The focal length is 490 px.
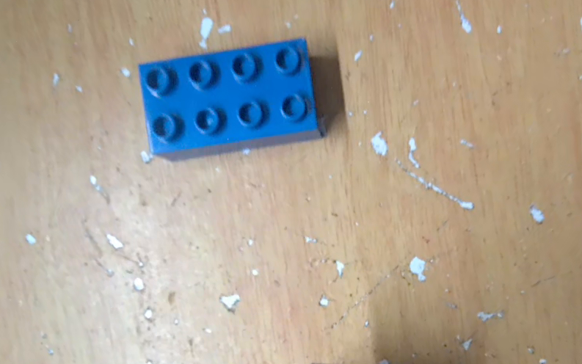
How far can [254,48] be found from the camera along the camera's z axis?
0.631ft

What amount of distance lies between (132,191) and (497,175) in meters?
0.149

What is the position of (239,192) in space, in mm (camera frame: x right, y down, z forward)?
(-19, 5, 208)

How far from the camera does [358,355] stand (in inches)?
7.65

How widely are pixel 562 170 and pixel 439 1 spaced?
0.079 meters

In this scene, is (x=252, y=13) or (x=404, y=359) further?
(x=252, y=13)

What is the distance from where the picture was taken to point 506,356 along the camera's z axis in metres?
0.185

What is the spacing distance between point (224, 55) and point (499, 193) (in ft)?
0.381

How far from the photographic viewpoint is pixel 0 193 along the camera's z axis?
22.4 centimetres

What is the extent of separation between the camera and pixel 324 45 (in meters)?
0.208

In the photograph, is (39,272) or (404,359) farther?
(39,272)

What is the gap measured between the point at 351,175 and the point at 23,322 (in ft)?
0.490

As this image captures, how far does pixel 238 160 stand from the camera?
20.9 cm

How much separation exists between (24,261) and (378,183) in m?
0.151

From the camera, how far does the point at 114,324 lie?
21.1cm

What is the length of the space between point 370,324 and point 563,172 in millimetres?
96

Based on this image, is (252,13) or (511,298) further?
(252,13)

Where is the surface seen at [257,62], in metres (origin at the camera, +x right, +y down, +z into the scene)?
(-0.010, -0.039, 0.192)

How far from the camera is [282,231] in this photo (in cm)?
20.4

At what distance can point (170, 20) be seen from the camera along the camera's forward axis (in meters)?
0.219

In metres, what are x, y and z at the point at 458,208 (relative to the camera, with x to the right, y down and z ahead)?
(0.069, 0.010, 0.194)
